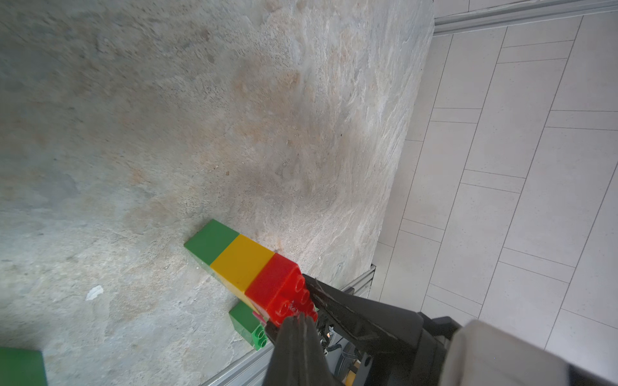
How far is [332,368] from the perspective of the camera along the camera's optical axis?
446 millimetres

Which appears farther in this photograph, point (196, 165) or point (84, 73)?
point (196, 165)

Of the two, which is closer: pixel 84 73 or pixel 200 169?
pixel 84 73

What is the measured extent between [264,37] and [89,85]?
5.09 inches

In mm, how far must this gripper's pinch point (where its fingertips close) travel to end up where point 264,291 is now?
37

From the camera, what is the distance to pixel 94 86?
111mm

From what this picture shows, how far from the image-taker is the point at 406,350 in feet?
0.419

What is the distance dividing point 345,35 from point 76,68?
10.89 inches

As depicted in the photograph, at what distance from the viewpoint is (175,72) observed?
138 millimetres

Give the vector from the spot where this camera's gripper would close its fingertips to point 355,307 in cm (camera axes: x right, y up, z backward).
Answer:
(3.6, -1.4, -4.7)

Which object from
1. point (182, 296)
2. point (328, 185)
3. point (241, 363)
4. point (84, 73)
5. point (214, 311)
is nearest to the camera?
point (84, 73)

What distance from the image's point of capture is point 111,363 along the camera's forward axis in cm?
15.0

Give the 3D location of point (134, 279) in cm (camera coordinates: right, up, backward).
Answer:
(-11.4, -4.9, -14.9)

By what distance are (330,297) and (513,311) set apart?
0.706 metres

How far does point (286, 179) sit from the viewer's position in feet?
0.829

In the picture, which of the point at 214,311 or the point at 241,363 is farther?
the point at 241,363

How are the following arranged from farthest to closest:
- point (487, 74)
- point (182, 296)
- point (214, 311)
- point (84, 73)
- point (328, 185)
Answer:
1. point (487, 74)
2. point (328, 185)
3. point (214, 311)
4. point (182, 296)
5. point (84, 73)

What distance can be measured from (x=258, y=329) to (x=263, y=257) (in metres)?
0.114

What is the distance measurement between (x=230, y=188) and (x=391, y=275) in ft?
2.262

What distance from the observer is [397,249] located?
71.4 cm

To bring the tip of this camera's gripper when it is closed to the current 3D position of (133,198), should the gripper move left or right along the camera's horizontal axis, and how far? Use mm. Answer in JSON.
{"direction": "left", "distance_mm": 106}

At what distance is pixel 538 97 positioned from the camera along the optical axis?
0.531m

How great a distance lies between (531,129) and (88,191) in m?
0.827

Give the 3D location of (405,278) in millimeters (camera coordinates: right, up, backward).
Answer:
(343, -231, -699)

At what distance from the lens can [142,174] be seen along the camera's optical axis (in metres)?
0.138

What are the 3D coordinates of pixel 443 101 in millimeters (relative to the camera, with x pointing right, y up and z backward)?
(424, 282, -636)

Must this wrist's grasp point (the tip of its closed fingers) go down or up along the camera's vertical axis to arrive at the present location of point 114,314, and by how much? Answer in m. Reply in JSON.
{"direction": "down", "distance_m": 0.019}
